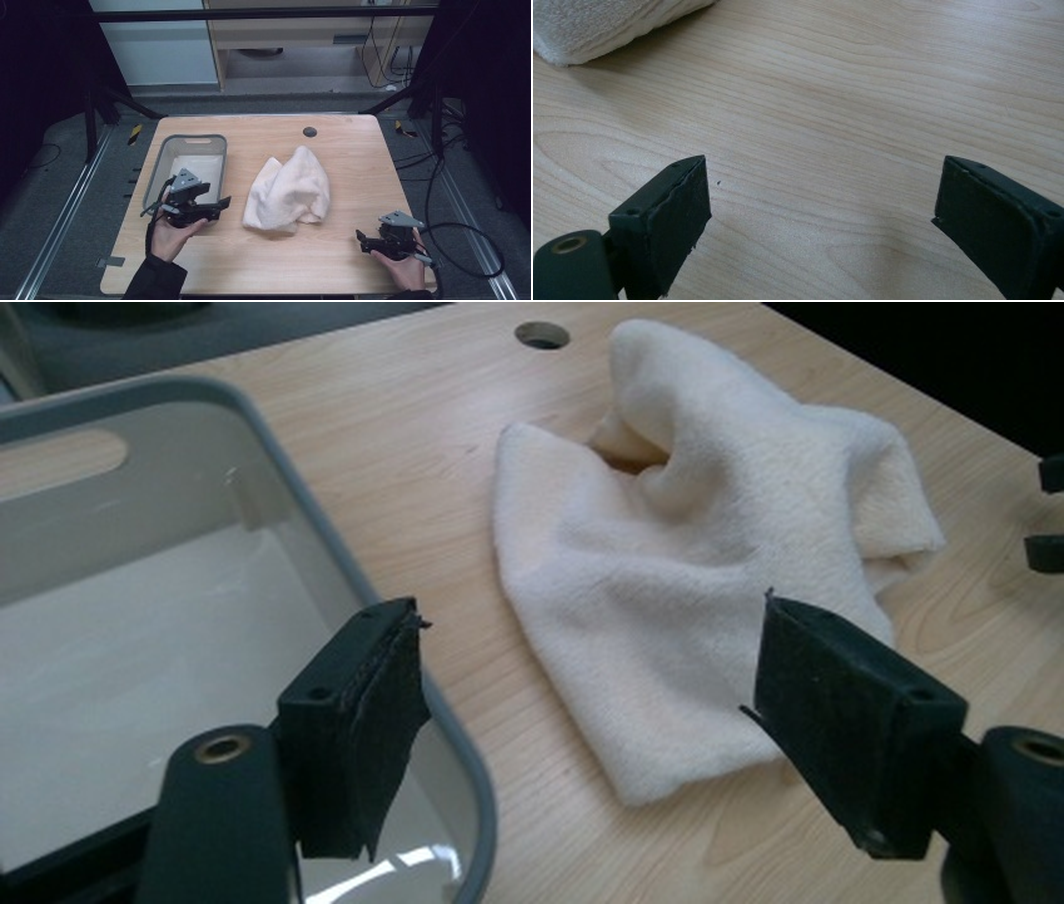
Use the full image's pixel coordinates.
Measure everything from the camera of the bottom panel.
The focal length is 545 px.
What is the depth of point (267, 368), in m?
0.410
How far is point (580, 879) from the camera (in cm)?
21.5
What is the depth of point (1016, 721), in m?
0.277
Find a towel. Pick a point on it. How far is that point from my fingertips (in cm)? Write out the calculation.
Where the fingertips would meet: pixel (582, 634), depth: about 11.2 cm
Towel: pixel (703, 567), depth: about 25.9 cm
Ahead = object depth - fingertip depth = 25.9 - 11.2 = 14.7 cm
Right of the fingertips: about 7.3 cm
Down from the fingertips: about -2.4 cm
Distance = sqrt(ahead^2 + right^2 + down^2) = sqrt(14.7^2 + 7.3^2 + (-2.4)^2) = 16.6 cm
